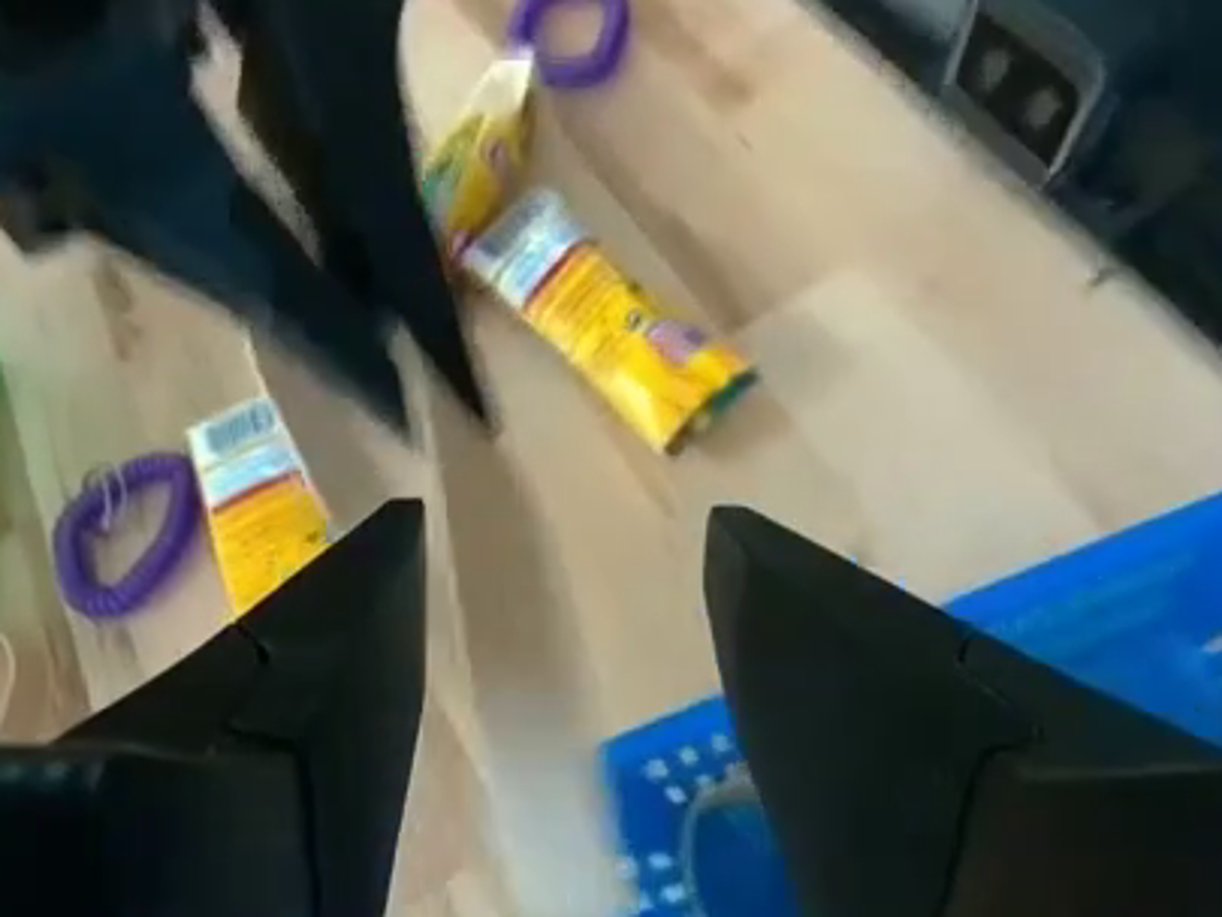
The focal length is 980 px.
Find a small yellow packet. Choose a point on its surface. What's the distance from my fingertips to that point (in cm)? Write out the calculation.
Where the fingertips would meet: at (568, 564), depth ≈ 11.0 cm
Small yellow packet: at (260, 493), depth ≈ 29.2 cm
Ahead = object depth − fingertip depth = 29.2 − 11.0 = 18.2 cm
Right of the fingertips ≈ -7.5 cm
Down from the fingertips ≈ 1.1 cm
Straight-line distance = √(ahead² + right² + down²) = √(18.2² + (-7.5)² + 1.1²) = 19.7 cm
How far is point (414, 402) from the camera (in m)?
0.146
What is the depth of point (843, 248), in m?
0.288
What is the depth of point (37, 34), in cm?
11.6
